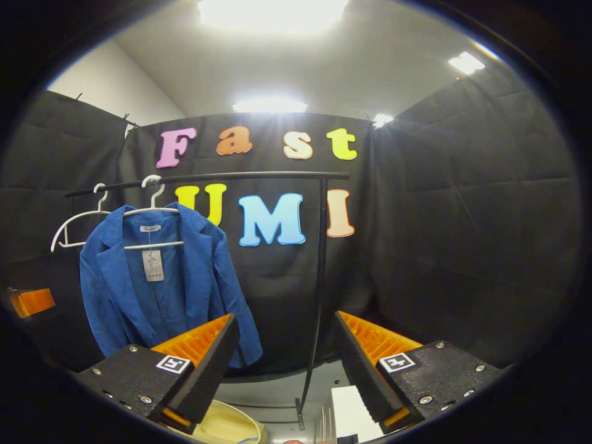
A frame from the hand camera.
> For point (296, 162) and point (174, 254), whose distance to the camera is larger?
Point (296, 162).
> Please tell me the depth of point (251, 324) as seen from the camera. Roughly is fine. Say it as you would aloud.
Fifty-seven centimetres.
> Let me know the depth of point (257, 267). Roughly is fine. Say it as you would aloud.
One hundred centimetres.
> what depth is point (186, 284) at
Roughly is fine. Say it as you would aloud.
Forty-one centimetres.
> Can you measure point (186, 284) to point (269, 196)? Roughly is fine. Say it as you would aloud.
Seventy-three centimetres.
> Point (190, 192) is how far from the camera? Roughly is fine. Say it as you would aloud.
One hundred four centimetres.
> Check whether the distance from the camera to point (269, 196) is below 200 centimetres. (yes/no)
Yes.
